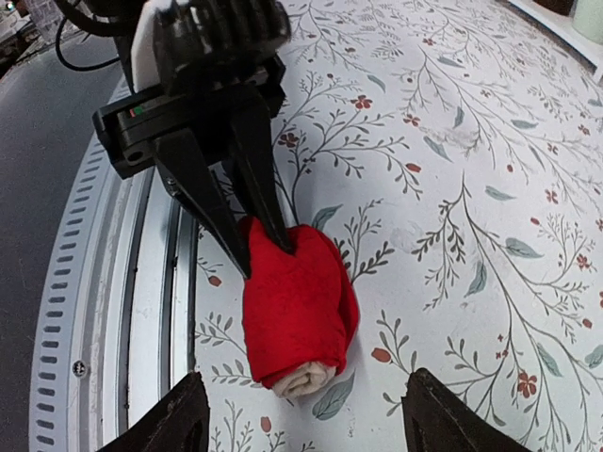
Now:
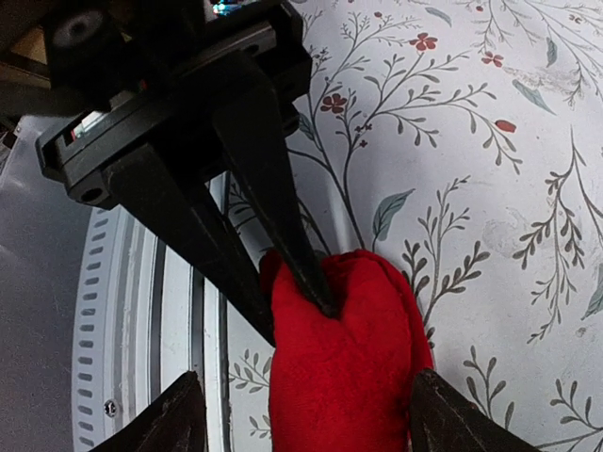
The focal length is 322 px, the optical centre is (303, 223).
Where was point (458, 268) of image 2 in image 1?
[371, 258]
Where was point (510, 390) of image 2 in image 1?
[412, 342]
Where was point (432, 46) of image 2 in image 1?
[368, 106]
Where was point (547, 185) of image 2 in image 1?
[440, 208]
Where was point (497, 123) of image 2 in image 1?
[407, 165]
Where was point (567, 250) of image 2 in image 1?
[452, 251]
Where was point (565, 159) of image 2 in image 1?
[456, 192]
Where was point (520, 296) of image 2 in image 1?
[416, 278]
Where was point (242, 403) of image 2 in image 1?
[206, 355]
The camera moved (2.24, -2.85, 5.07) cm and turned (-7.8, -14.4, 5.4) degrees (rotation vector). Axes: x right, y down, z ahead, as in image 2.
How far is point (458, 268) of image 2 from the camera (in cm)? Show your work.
Match in image 1: (371, 258)
Lens distortion: too large to triangulate
Depth ~ 12.0 cm
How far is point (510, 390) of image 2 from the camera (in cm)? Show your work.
Match in image 1: (412, 342)
Lens distortion: too large to triangulate
Depth ~ 9.4 cm
